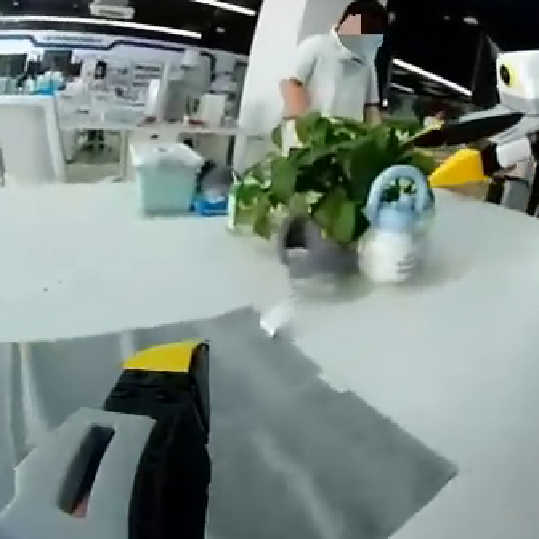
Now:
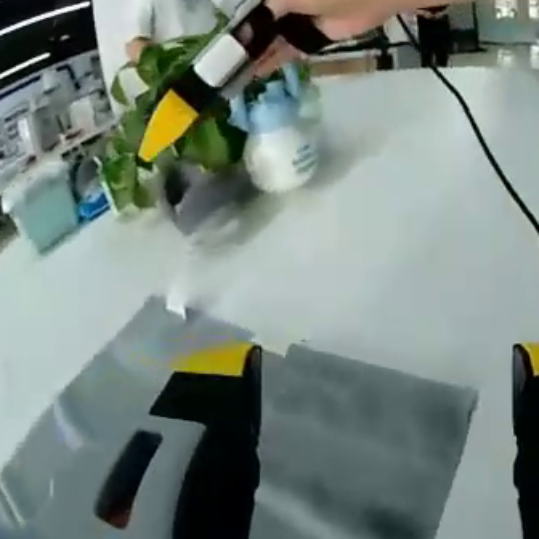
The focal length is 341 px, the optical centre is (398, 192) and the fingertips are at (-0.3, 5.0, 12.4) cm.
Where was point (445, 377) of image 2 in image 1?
[443, 452]
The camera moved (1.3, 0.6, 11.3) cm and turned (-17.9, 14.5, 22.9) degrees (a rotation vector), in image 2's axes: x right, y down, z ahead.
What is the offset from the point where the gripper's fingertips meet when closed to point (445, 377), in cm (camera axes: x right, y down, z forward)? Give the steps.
Same point in image 1: (443, 452)
Lens distortion: too large to triangulate
Depth by eye ≈ 20.8 cm
Right of the camera ≈ 3.2 cm
Down from the camera ≈ 12.7 cm
From the fingertips = (right, down, depth) − fingertips = (3.2, 12.7, 20.8) − (-0.3, 5.0, 12.4) = (3.5, 7.7, 8.4) cm
Is that point where the fingertips would close? no
